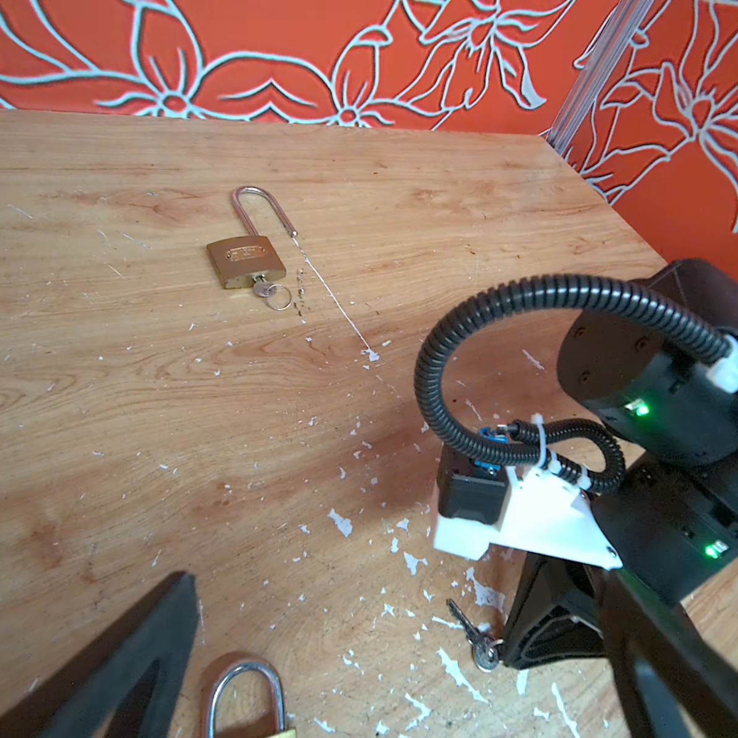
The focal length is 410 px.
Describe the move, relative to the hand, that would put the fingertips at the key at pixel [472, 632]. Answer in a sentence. The hand-frame displacement from the fingertips to the key at pixel [472, 632] is 52 millimeters to the right, 182 millimeters down and 102 millimeters forward.
